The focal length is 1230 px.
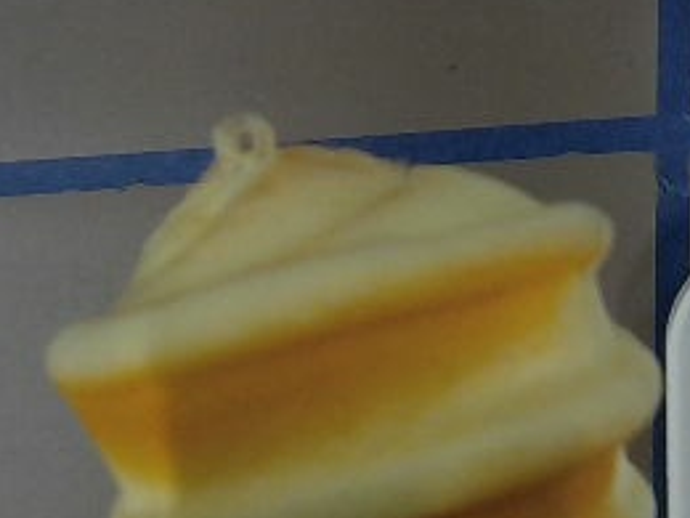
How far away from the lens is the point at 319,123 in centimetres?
34.3

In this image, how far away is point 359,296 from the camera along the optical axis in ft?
0.367

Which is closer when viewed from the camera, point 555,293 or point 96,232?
point 555,293

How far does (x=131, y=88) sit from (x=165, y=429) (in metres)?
0.239

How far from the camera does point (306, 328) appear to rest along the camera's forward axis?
111mm

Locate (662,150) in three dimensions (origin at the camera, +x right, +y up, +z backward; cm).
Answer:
(8.9, 3.1, -34.7)

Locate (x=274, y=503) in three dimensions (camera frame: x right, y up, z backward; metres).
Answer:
(-0.006, -0.022, -0.113)

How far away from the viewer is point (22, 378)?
1.206ft

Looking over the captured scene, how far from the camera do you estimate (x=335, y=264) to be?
0.371ft

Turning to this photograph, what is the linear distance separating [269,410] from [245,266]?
0.014m

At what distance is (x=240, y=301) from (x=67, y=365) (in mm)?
18

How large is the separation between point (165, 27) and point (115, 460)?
23.3 centimetres

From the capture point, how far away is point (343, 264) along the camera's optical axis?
113 mm

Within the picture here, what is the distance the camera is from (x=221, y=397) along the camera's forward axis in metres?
0.112

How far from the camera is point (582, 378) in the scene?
117mm

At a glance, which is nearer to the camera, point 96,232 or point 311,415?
point 311,415

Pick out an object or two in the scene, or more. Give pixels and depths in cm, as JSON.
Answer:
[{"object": "bread", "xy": [367, 423], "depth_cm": 11.4}]
